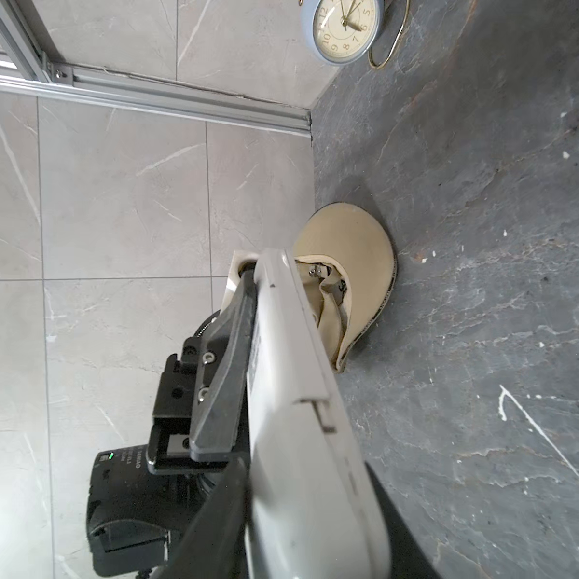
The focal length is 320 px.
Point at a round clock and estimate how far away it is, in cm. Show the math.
Pixel: (341, 25)
Edge pixels: (303, 32), (378, 32)
Apparent span = 378 − 303 = 75 px
True span ≈ 8.1 cm
Distance = focal length × true span ÷ apparent span = 320 × 8.1 ÷ 75 = 34.6 cm
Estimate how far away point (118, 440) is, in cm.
53.4
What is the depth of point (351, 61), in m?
0.371
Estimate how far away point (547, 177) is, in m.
0.217
